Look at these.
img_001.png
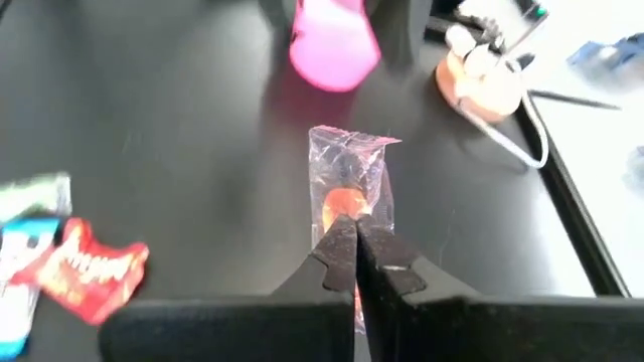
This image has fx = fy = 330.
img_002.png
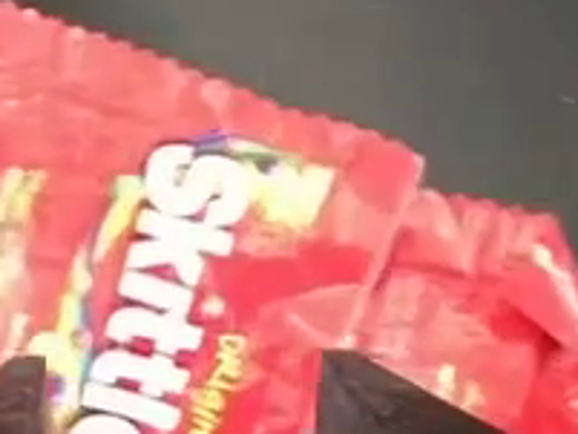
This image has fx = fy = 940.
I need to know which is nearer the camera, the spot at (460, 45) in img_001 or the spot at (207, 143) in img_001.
the spot at (207, 143) in img_001
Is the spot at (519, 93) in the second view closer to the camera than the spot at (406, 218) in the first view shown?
yes
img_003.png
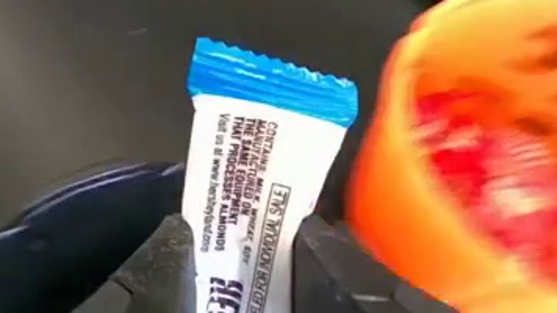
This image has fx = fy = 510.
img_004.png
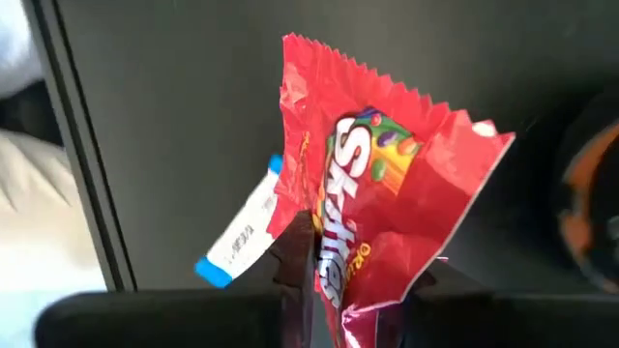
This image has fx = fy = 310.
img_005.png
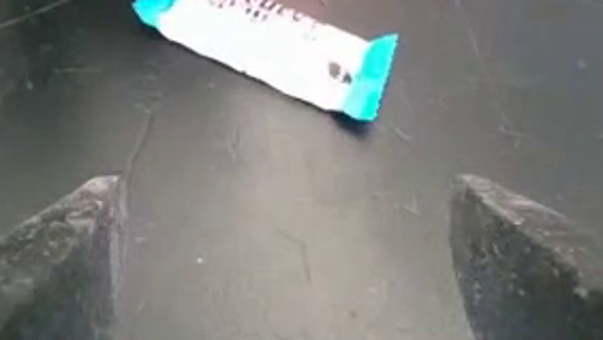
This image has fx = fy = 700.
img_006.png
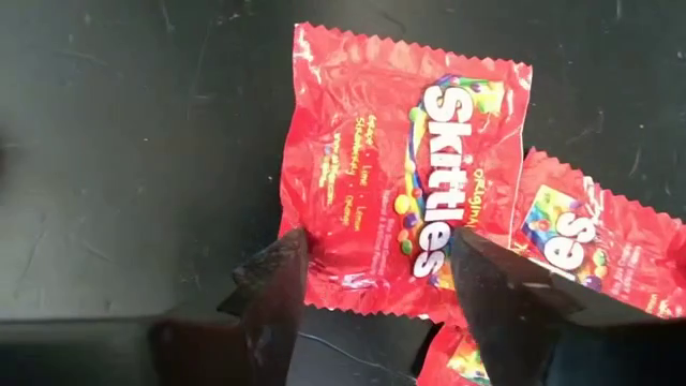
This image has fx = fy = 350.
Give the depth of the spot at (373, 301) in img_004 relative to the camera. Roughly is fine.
7 centimeters
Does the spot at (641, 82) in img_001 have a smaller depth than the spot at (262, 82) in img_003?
no
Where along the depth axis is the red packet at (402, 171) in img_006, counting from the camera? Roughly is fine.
10 centimeters
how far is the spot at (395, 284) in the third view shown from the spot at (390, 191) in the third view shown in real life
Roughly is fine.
18 centimeters
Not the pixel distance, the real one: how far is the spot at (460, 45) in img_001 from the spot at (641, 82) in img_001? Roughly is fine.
350 centimeters
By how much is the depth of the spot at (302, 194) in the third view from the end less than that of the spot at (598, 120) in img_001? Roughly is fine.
209 centimeters
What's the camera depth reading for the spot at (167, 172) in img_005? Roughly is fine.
23 centimeters
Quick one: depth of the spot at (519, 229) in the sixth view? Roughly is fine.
11 centimeters
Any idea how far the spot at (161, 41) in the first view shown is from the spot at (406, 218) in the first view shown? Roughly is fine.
35 centimeters
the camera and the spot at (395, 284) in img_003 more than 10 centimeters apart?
no
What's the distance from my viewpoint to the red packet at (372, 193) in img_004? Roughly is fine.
7 centimeters
